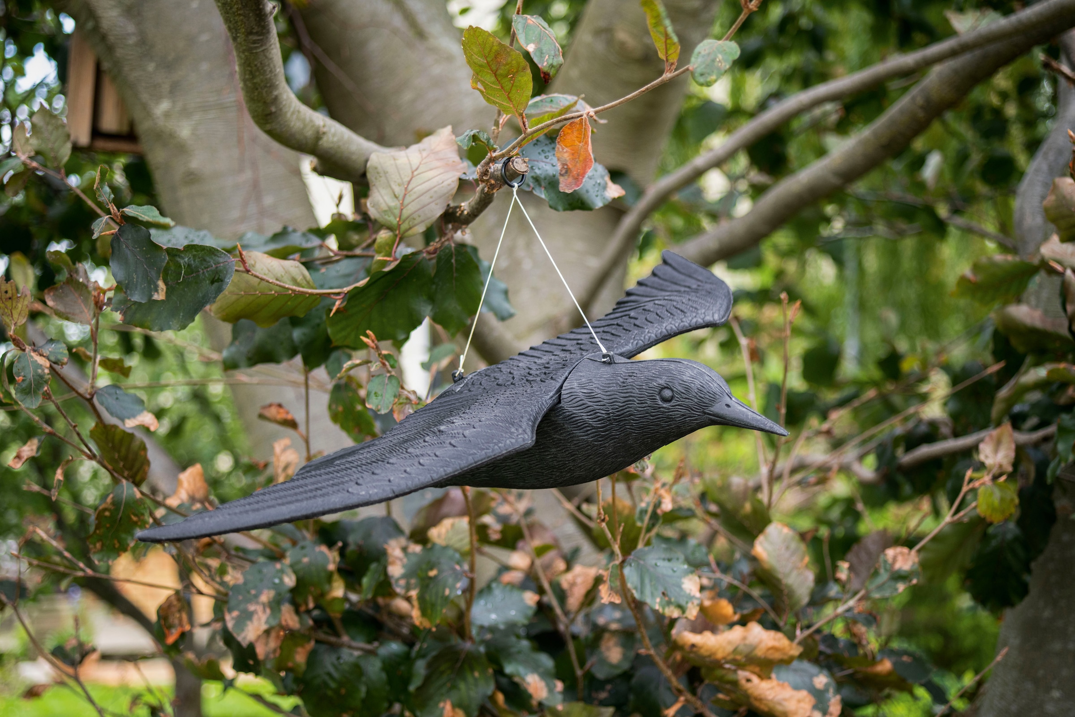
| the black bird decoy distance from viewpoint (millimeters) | 688 |
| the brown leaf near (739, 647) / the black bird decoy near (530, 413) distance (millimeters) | 377 |
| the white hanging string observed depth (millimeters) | 810 |
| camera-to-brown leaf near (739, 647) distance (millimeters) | 942 |
